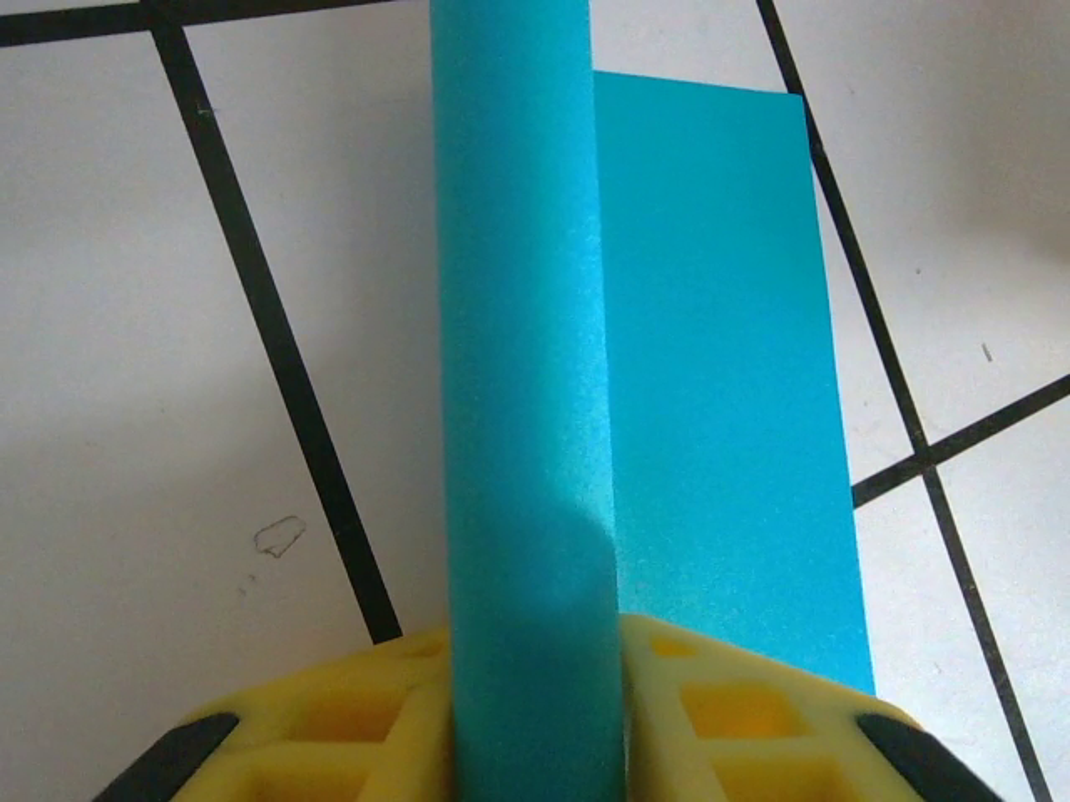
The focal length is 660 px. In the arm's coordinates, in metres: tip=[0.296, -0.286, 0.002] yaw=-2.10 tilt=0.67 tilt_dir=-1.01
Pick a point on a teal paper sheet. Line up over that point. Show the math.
Teal paper sheet: pixel (738, 550)
Spot straight below the gripper: (538, 643)
Error right in the picture ≈ 0.034 m
Error up in the picture ≈ 0.012 m
Picture right, in the arm's axes = (cos(yaw), sin(yaw)) = (cos(-2.10), sin(-2.10)) = (-0.505, -0.863)
Picture up, in the arm's axes = (-sin(yaw), cos(yaw)) = (0.863, -0.505)
Move = error right × picture right + error up × picture up = 0.034 × (-0.505, -0.863) + 0.012 × (0.863, -0.505) = (-0.007, -0.035) m
Goal = tip + move = (0.296, -0.286) + (-0.007, -0.035) = (0.289, -0.321) m
Length of the move = √((-0.007)² + (-0.035)²) = 0.036 m
Already lined up (within 0.02 m)? 0.036 ≥ 0.02, so no
